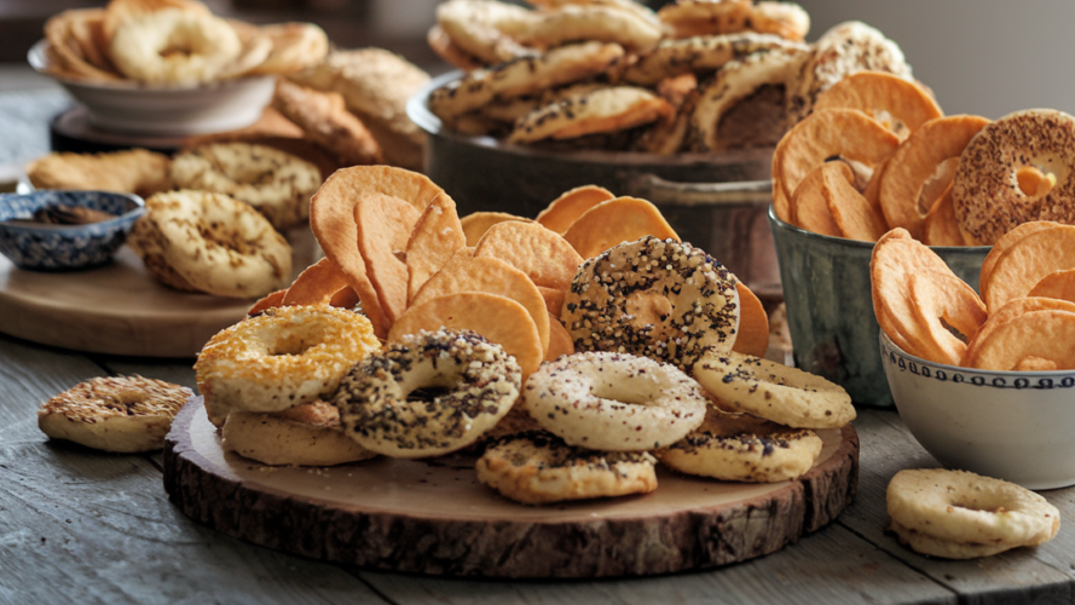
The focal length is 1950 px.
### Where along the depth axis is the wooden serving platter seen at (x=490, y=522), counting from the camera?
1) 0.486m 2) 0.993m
2

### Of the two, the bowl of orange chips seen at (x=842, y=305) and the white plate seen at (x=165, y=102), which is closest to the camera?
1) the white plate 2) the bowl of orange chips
2

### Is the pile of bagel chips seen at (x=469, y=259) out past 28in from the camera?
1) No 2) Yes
2

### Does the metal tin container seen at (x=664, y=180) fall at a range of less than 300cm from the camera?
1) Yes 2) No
1

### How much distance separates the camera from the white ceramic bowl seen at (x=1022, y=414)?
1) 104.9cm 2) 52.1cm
1

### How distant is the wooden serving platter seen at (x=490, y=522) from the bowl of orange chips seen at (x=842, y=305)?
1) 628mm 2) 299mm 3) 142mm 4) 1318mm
2

